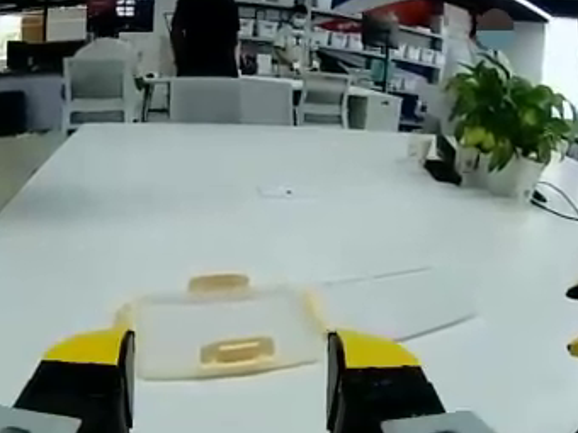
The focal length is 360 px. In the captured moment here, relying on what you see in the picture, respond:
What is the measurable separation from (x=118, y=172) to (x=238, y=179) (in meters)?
0.248

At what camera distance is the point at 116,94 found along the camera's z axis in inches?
82.07

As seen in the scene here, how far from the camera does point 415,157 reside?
928 millimetres

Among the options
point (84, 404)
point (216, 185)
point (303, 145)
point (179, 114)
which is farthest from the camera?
point (179, 114)

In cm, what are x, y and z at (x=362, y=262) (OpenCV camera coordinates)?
(10.0, 6.3, 47.6)

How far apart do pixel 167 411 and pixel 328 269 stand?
27.1 centimetres

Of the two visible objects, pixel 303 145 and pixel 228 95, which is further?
pixel 228 95

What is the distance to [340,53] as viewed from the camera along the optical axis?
5.404 metres

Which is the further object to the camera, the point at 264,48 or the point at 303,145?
the point at 264,48

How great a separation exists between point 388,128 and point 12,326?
3618 mm

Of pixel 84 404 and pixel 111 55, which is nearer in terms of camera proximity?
pixel 84 404

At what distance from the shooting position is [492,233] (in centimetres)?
59.9

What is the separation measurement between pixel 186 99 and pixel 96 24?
7.761 ft

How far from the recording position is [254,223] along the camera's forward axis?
0.543 metres

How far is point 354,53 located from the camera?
211.75 inches

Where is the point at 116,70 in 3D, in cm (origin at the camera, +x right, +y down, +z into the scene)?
(-111.5, -94.4, 200.8)

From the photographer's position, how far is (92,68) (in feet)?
6.356

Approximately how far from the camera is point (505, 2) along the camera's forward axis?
480.5 centimetres

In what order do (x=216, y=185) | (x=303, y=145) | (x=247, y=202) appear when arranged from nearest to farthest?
(x=247, y=202), (x=216, y=185), (x=303, y=145)

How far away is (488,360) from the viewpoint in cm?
31.5

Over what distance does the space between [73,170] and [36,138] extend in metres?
3.798

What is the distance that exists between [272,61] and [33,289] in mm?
5601

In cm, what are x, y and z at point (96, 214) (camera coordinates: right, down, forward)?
(-29.1, 0.4, 49.1)
